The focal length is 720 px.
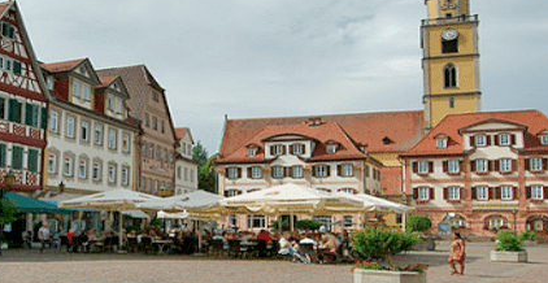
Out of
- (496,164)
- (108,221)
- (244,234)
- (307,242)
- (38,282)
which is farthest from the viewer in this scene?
(496,164)

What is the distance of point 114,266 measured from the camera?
21602 millimetres

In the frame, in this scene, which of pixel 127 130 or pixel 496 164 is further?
pixel 496 164

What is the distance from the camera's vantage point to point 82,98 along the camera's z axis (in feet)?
144

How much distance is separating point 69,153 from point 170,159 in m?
17.3

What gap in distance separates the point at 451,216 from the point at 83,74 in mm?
37176

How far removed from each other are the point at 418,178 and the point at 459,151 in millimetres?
4087

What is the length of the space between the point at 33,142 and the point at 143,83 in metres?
17.6

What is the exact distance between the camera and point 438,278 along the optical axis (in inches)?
849

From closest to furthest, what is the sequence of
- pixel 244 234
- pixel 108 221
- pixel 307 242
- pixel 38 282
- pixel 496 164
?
pixel 38 282 < pixel 307 242 < pixel 244 234 < pixel 108 221 < pixel 496 164

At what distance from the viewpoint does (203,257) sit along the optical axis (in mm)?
28109

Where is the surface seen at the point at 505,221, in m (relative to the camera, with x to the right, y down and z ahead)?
(19.04, 6.88, 66.16)

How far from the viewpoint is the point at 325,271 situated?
72.4ft

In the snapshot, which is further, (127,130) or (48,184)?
(127,130)

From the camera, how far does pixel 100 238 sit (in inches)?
1188

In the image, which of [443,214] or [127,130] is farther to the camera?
[443,214]

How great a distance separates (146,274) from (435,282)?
7617 millimetres

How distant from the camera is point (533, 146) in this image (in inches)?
2651

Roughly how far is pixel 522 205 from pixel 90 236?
4587 centimetres

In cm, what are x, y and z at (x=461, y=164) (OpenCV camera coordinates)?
(1592, 211, 6808)

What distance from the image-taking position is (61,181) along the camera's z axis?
40945mm

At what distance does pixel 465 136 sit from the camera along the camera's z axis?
68.6m

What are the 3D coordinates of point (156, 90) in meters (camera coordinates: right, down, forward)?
(-9.17, -4.01, 56.08)
